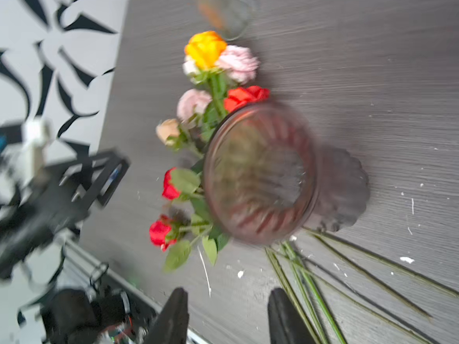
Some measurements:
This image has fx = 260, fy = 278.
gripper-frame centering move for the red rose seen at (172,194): Left by 10 centimetres / down by 19 centimetres.
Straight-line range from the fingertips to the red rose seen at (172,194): 39 centimetres.
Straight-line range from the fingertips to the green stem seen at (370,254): 29 centimetres.
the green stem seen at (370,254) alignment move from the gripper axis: Right by 17 centimetres / down by 16 centimetres.
